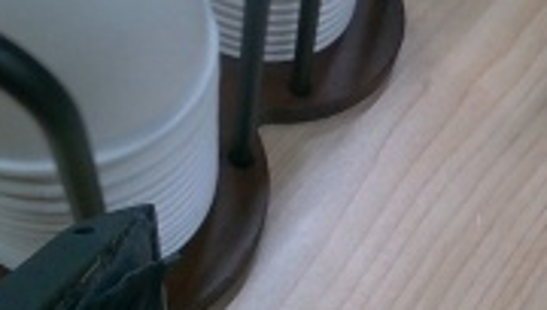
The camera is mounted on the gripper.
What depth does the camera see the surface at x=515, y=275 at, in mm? 223 millimeters
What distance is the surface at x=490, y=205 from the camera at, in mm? 239 millimeters
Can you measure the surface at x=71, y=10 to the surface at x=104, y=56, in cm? 1.2 centimeters
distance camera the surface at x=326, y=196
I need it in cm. 23.6 centimeters
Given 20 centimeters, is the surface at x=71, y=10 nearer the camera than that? Yes
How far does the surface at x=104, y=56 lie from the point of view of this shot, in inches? 5.3 inches
